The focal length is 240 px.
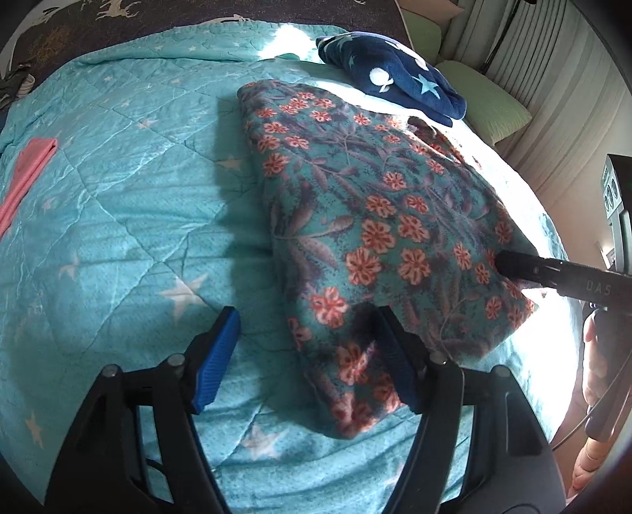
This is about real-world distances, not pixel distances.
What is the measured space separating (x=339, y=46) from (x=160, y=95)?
339mm

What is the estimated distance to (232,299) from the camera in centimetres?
12.4

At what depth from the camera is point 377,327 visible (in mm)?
101

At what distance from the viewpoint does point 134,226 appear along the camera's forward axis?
13.4cm

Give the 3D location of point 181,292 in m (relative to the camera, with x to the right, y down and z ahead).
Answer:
(-0.068, 0.023, 0.120)

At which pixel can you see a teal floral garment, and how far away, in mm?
(367,221), 130 mm

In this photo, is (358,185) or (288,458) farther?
(358,185)

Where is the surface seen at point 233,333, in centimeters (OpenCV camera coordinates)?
(-3.3, 3.8, 10.4)

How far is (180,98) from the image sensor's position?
0.762ft

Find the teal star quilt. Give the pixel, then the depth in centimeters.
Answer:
(130,221), 13.5 centimeters

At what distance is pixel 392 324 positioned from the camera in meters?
0.094

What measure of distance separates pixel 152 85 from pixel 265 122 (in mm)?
288

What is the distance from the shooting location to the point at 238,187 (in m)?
0.166

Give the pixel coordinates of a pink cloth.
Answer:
(27,170)

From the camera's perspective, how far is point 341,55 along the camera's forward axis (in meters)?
0.346

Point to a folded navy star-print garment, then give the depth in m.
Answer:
(391, 75), 0.281 m

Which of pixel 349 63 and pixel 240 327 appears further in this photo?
pixel 349 63

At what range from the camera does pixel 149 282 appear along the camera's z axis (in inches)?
4.64

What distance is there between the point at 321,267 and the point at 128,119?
0.290 meters

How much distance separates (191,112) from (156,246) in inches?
6.77
